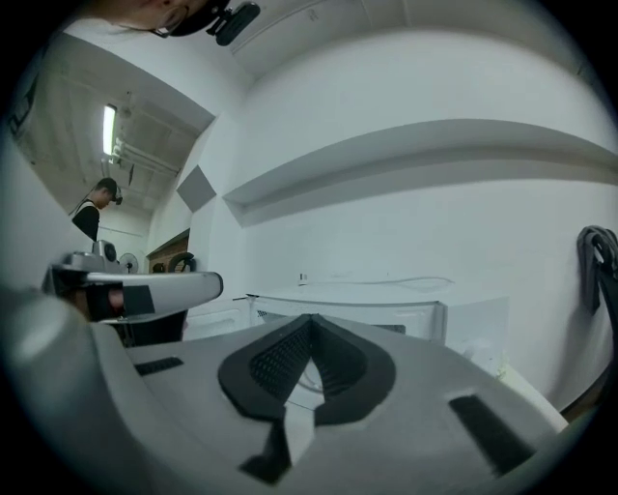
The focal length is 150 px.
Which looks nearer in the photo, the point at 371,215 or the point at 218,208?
the point at 371,215

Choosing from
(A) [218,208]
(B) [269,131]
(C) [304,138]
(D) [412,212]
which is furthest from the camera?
(A) [218,208]

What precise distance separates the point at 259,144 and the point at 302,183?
0.32m

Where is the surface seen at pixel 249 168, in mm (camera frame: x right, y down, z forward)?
(-296, -369, 636)

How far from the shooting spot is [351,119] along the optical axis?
41.2 centimetres

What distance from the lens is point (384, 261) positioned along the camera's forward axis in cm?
45.4

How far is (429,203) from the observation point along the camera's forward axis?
40.8 centimetres

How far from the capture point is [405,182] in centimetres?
45.5

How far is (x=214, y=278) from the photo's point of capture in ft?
0.37

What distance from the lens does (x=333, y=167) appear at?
21.91 inches

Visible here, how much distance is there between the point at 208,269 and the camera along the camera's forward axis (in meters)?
0.62

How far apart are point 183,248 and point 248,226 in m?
1.26

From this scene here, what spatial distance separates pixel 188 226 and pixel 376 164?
1.37m

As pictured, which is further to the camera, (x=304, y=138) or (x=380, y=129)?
(x=304, y=138)

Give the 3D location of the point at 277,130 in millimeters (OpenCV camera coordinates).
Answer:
(-159, -560, 599)

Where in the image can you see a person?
[92, 218]

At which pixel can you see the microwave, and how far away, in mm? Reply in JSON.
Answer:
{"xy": [386, 314], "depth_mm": 177}

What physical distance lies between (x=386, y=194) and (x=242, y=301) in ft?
1.81

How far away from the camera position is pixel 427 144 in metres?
0.38
